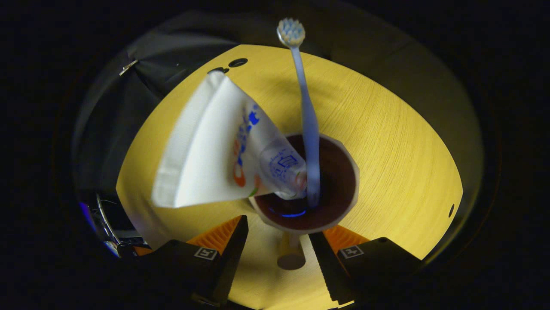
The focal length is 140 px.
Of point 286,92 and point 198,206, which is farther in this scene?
point 286,92

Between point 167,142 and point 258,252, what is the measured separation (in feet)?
1.025

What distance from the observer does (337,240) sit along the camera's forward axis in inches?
3.23

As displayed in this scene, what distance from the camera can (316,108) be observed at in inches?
8.69

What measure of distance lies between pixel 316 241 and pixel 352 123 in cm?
21.0

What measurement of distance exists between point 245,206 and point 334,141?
16.8 centimetres

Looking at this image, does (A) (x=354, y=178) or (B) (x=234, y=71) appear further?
(B) (x=234, y=71)

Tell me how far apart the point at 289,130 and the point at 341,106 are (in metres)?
0.114

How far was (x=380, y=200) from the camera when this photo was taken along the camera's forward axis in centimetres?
17.0

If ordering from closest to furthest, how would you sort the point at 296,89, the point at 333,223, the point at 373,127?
the point at 333,223 → the point at 373,127 → the point at 296,89

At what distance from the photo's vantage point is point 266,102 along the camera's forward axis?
0.773ft

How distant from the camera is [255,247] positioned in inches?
7.06

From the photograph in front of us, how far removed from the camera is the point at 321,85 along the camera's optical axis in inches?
9.14

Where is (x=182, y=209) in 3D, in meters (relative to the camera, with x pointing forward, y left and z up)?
(0.207, 0.179, -0.110)

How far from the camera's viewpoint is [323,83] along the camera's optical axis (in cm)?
23.3

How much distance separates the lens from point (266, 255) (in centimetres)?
17.4

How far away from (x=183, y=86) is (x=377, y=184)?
21.42 inches

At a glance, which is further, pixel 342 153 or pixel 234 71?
pixel 234 71

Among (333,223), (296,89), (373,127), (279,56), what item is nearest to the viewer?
(333,223)

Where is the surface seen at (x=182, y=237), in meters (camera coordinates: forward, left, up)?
(0.193, 0.191, -0.182)

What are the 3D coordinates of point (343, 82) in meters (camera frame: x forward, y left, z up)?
(0.228, -0.148, 0.186)

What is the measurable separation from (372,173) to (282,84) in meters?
0.251

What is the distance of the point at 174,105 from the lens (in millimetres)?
272
